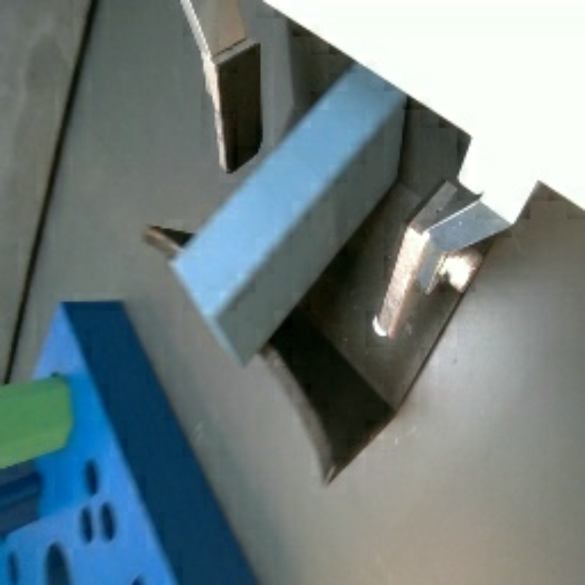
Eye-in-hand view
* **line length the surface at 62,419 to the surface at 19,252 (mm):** 213
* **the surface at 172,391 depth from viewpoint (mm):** 272
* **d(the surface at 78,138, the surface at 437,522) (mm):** 384
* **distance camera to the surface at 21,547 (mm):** 300
